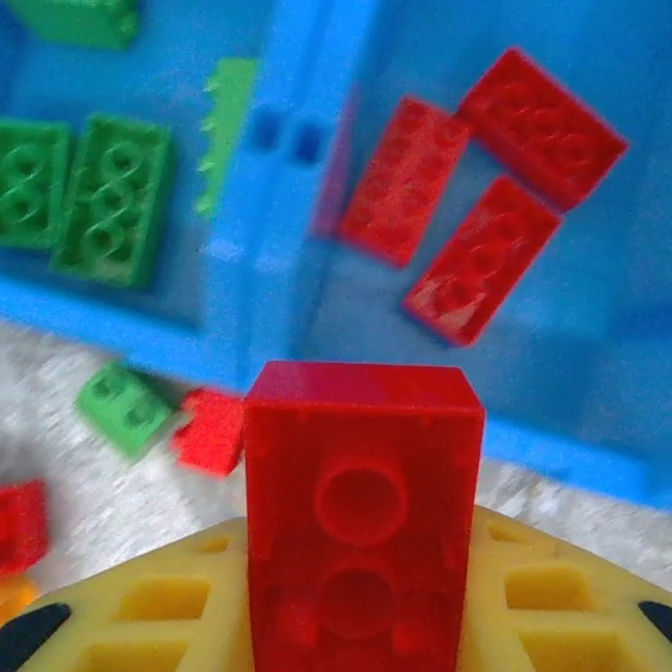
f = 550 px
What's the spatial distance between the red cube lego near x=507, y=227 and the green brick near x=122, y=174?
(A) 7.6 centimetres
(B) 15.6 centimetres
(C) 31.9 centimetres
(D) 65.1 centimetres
(B) 15.6 centimetres
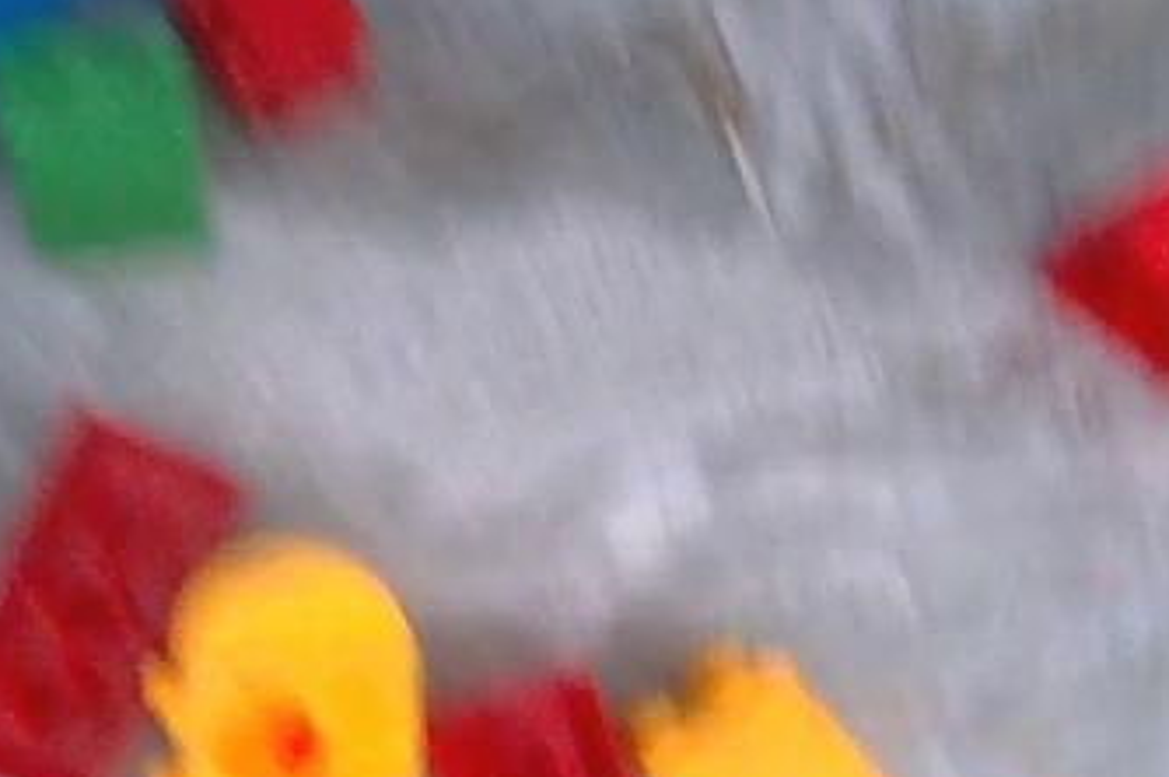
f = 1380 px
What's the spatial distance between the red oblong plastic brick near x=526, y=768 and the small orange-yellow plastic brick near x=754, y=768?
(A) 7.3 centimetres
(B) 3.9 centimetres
(B) 3.9 centimetres
